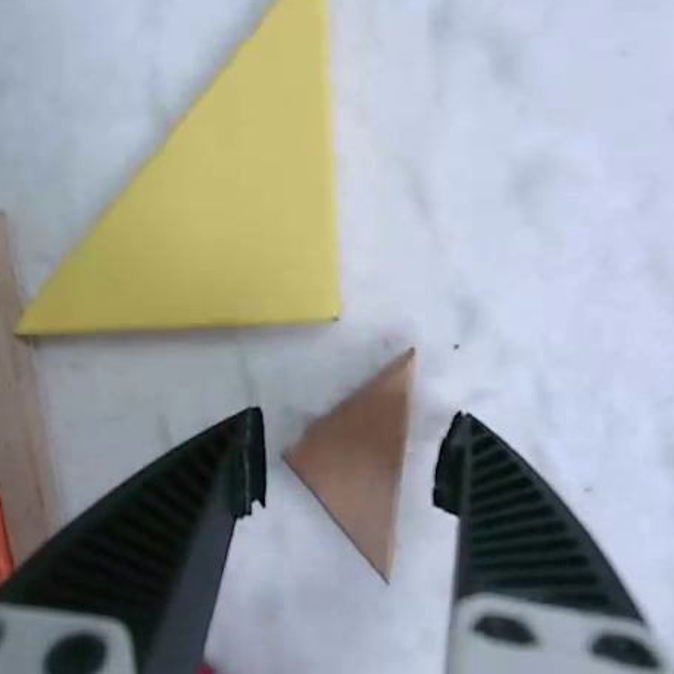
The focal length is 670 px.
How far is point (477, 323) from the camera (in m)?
0.133
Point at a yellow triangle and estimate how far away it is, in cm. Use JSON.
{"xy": [233, 217], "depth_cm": 13.2}
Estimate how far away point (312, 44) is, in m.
0.125
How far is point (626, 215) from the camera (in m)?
0.126
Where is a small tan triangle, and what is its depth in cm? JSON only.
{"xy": [361, 459], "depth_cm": 13.3}
